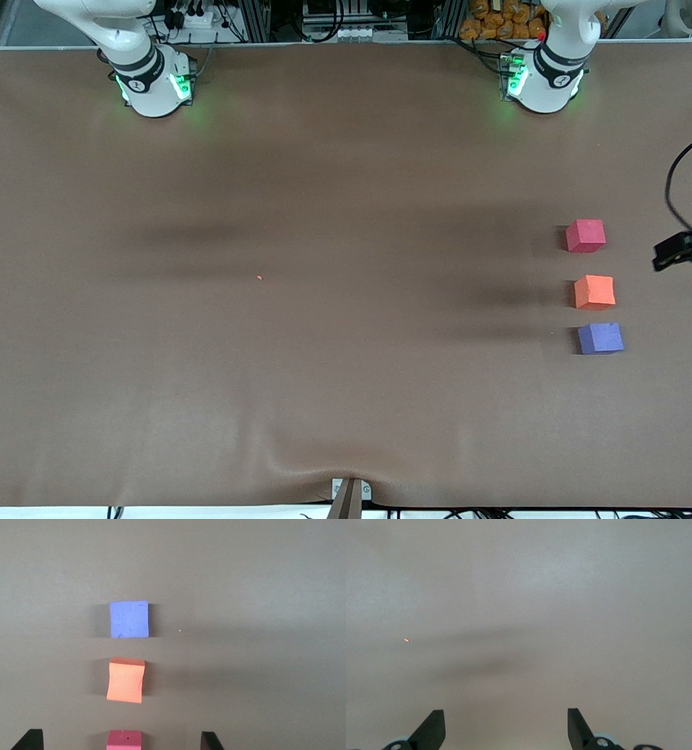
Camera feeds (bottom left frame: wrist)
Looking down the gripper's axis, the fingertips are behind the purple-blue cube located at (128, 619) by 27cm.
